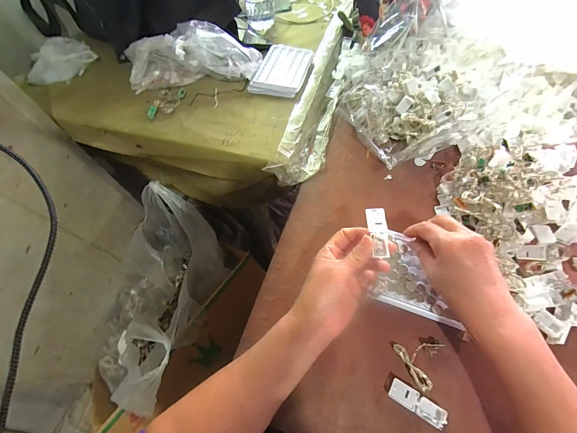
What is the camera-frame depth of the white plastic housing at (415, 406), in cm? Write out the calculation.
Edges: (390, 385), (447, 423)
Physical span across the line of sight: about 7.1 cm
Apparent span = sqrt((447 - 390)^2 + (423 - 385)^2) = 69 px
Focal length: about 270 px
Distance = focal length * physical span / apparent span = 270 * 7.1 / 69 = 27.8 cm
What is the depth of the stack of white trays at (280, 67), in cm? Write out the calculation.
Edges: (290, 46), (271, 95)
Physical span across the line of sight: about 10.4 cm
Apparent span = sqrt((290 - 271)^2 + (95 - 46)^2) = 53 px
Distance = focal length * physical span / apparent span = 270 * 10.4 / 53 = 53.0 cm
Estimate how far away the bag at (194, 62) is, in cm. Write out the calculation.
Edges: (130, 70), (261, 53)
Physical span across the line of sight: about 25.7 cm
Apparent span = sqrt((261 - 130)^2 + (70 - 53)^2) = 132 px
Distance = focal length * physical span / apparent span = 270 * 25.7 / 132 = 52.6 cm
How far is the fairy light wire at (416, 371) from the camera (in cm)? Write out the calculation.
Edges: (392, 346), (444, 346)
Physical span across the line of sight: about 5.8 cm
Apparent span = 444 - 392 = 52 px
Distance = focal length * physical span / apparent span = 270 * 5.8 / 52 = 30.1 cm
